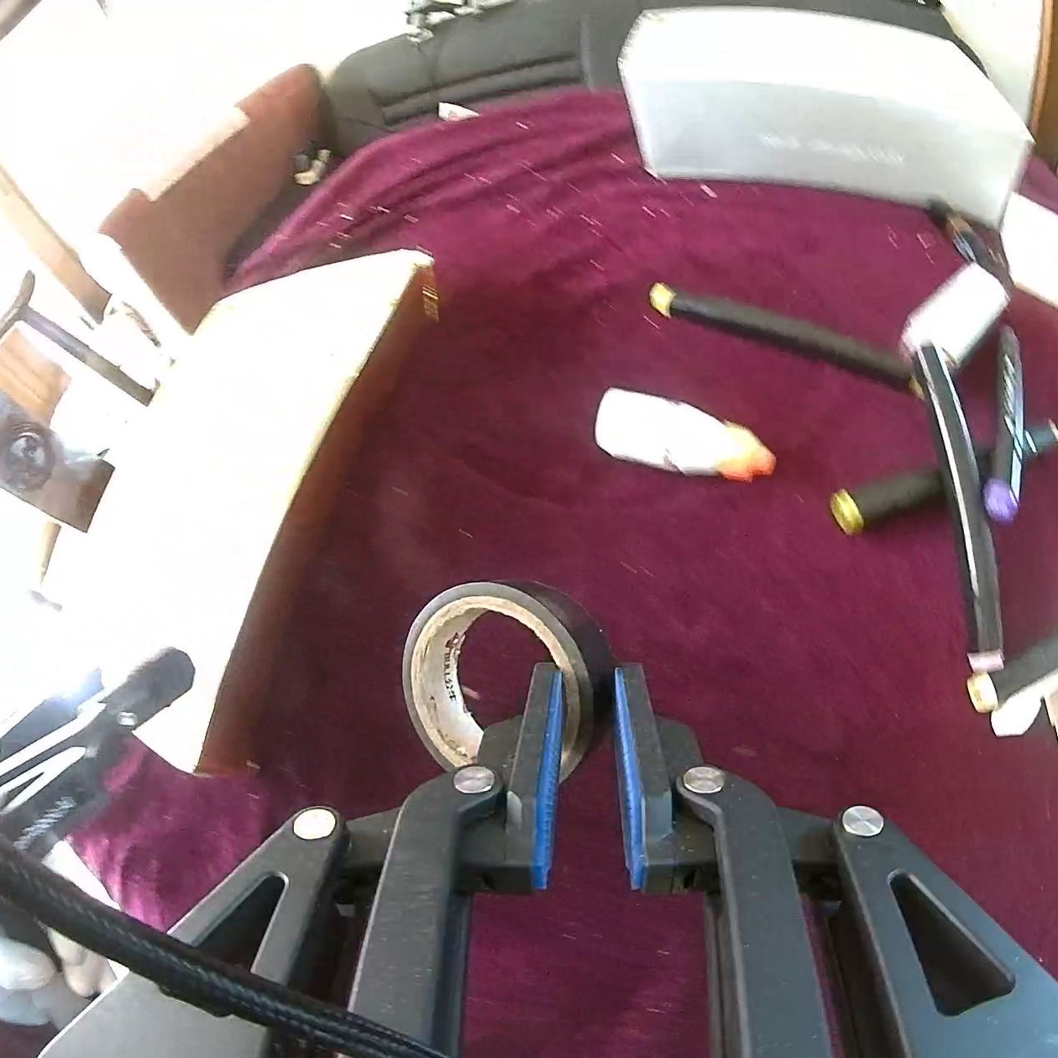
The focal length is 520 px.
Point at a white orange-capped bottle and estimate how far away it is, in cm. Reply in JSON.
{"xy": [677, 437], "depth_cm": 20.4}
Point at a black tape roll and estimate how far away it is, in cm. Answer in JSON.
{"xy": [501, 662], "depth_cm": 20.1}
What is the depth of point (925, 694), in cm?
16.3
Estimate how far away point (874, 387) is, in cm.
21.7
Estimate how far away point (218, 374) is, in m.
0.294
